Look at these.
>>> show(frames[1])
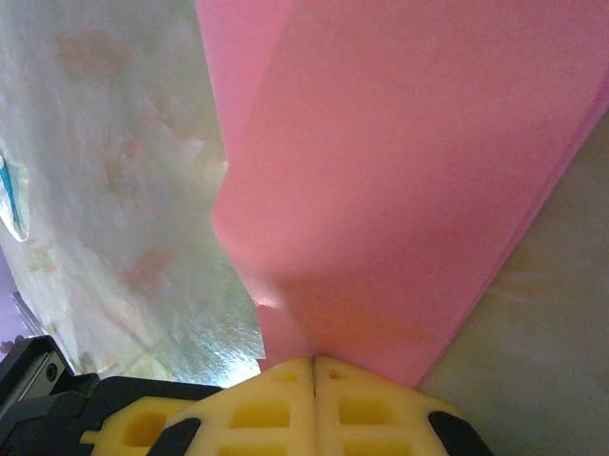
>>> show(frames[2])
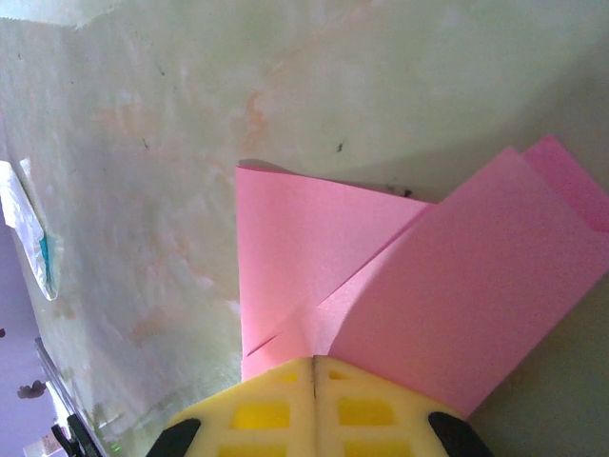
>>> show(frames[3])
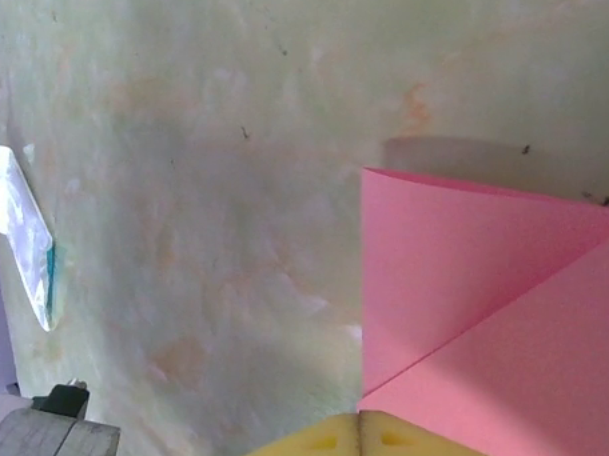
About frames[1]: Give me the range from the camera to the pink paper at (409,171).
0.060 metres

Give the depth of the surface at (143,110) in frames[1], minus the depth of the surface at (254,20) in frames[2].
0.031 metres

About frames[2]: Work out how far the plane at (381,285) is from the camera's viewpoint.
0.072 metres

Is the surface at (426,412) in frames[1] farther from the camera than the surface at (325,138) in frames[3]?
No

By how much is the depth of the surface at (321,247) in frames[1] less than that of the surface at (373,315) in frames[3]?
0.038 metres

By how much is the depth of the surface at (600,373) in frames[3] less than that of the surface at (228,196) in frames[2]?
0.026 metres

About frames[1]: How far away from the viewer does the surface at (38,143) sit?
0.205 metres

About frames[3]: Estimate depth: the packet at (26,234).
0.400 metres

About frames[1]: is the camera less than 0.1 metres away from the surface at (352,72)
Yes

